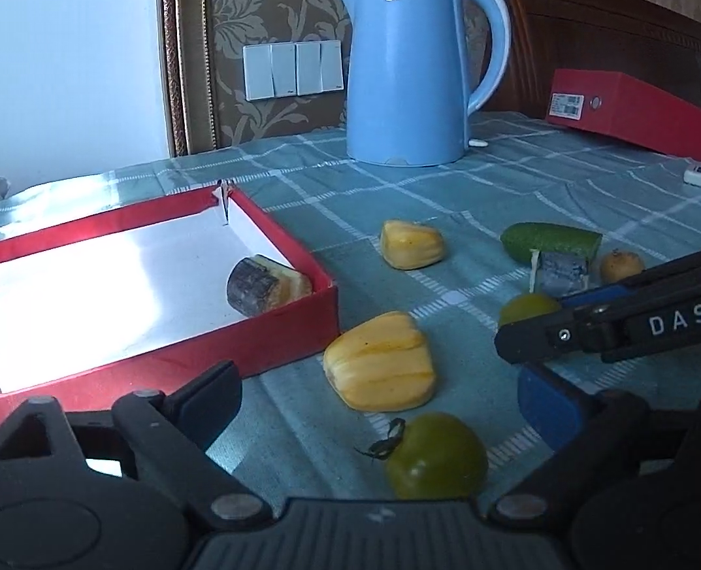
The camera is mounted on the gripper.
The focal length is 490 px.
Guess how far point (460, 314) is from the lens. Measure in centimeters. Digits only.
27.2
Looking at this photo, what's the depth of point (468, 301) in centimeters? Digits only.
28.3
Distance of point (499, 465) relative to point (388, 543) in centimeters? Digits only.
13.5
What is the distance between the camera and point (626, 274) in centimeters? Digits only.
26.8
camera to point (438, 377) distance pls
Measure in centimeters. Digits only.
22.5
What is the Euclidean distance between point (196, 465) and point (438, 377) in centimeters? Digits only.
16.6
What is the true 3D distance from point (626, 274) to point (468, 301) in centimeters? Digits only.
10.3
